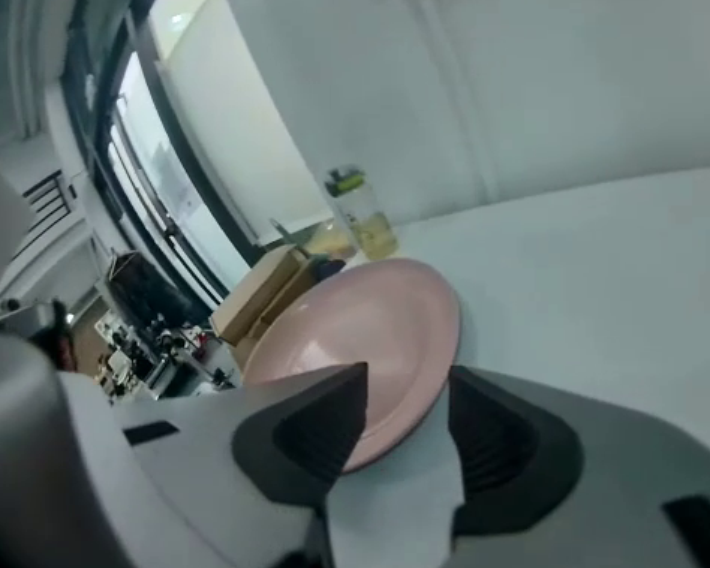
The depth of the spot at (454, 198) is 0.42 m.
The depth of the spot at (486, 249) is 0.28 m.
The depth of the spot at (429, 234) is 0.39 m.
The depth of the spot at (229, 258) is 1.54 m.
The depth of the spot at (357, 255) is 0.48 m.
